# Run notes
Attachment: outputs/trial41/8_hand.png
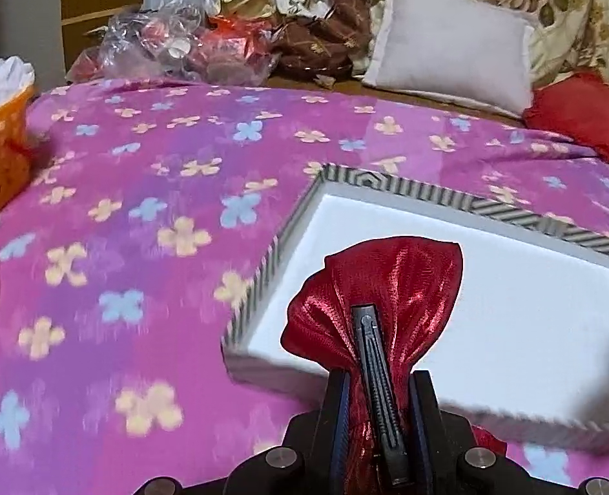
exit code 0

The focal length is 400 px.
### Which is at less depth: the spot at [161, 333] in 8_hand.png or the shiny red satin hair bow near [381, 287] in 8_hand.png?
the shiny red satin hair bow near [381, 287] in 8_hand.png

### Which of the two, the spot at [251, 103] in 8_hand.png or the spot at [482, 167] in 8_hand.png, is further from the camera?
the spot at [251, 103] in 8_hand.png

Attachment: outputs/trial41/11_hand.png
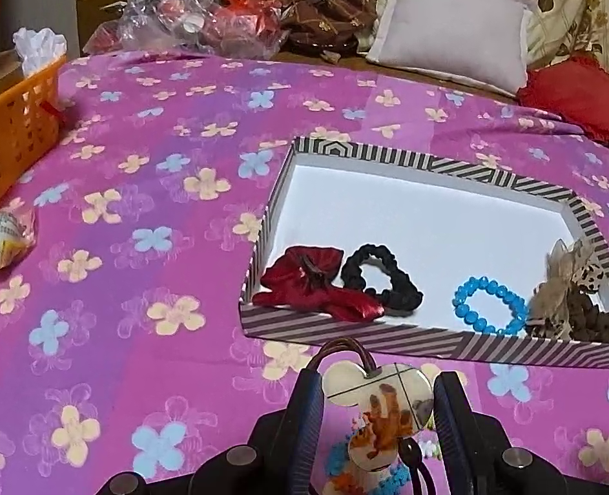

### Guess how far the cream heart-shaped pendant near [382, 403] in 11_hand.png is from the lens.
4.3 inches

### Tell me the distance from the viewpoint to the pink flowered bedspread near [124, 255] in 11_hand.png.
12.7 inches

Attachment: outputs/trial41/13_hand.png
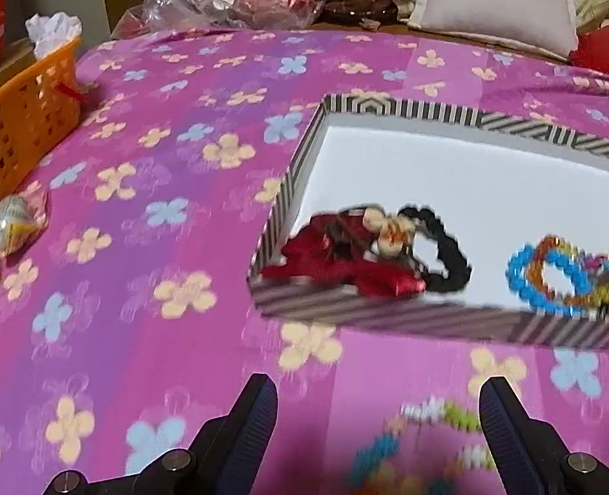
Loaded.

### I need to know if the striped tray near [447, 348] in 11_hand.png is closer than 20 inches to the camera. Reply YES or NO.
YES

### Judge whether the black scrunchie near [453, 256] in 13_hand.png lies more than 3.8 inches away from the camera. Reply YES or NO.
YES

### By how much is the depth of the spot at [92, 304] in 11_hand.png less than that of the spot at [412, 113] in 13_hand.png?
2.5 inches

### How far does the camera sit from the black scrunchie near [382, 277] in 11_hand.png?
12.3 inches

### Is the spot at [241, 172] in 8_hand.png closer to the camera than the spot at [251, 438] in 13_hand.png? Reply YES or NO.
NO

